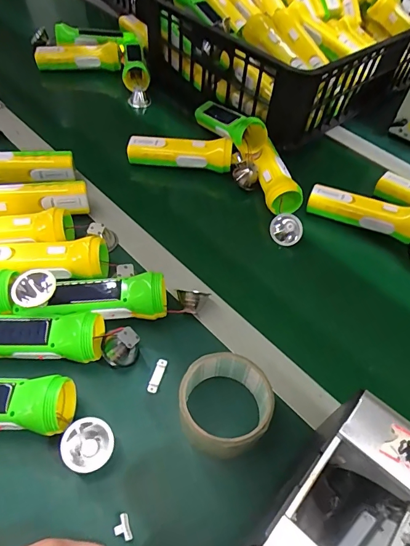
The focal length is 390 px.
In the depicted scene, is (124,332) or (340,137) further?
(340,137)

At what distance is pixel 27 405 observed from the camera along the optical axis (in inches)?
13.94

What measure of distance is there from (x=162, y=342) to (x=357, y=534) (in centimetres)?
25.8

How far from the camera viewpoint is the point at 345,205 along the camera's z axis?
1.853 ft

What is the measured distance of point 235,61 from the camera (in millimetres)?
643

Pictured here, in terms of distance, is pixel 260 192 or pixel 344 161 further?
pixel 344 161

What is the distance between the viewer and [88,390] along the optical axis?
405mm

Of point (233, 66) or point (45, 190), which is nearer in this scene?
point (45, 190)

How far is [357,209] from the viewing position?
56.0 cm

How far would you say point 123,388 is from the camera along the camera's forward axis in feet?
1.338

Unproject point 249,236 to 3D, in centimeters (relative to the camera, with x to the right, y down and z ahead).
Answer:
(8.0, -6.5, 69.5)

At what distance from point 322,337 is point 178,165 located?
0.420 metres

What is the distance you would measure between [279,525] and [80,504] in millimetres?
207

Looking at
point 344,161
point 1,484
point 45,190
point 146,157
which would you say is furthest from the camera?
point 344,161

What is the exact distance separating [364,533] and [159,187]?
53.6 cm

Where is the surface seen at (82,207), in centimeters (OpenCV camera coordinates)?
(-16.8, -9.0, 53.4)

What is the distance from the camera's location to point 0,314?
0.416m

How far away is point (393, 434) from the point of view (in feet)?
0.823

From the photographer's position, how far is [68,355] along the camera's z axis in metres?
0.396

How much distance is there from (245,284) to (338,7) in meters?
0.607

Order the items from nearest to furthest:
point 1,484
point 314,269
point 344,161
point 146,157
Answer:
point 1,484 → point 146,157 → point 314,269 → point 344,161

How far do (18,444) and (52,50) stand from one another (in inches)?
32.57

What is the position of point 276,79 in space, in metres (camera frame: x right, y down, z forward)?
(0.110, -0.300, 0.603)
